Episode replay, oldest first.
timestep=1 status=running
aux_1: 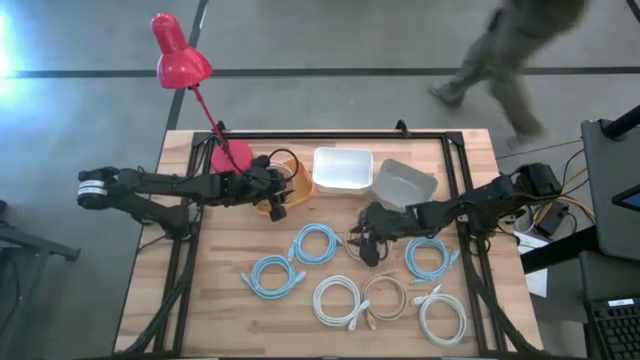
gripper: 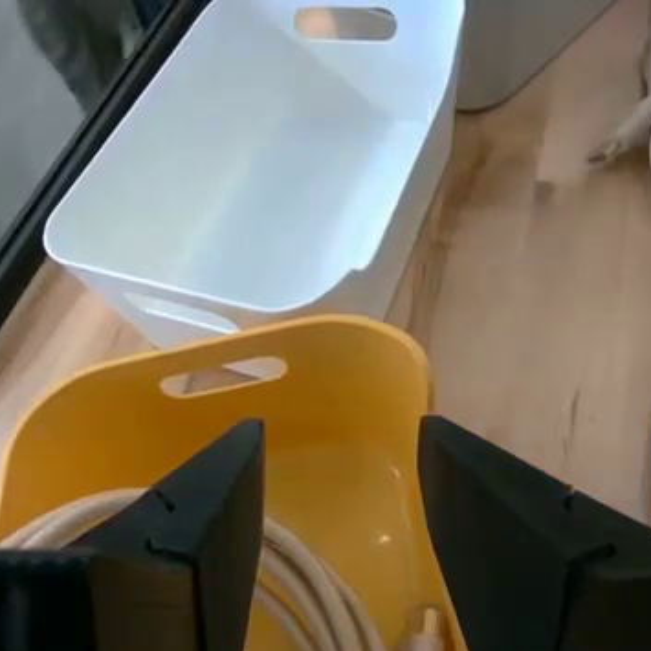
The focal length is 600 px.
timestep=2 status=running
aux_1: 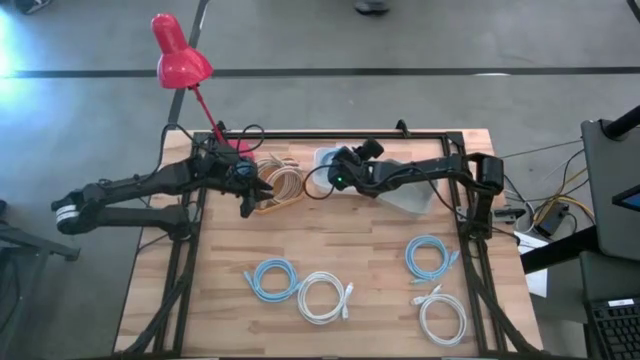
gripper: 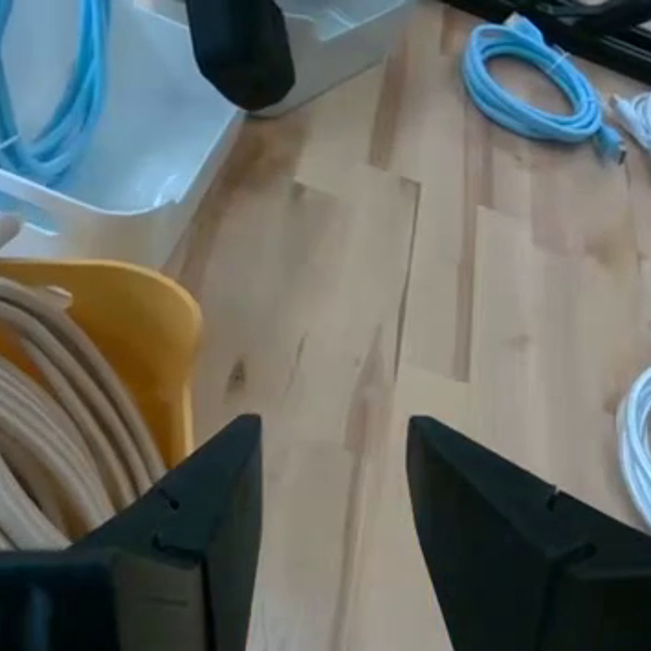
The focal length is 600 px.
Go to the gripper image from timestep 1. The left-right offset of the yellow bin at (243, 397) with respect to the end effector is 1.1 in left.
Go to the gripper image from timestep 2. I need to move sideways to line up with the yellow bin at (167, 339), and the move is 2.3 in left.
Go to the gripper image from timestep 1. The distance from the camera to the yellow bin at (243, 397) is 9.1 in.
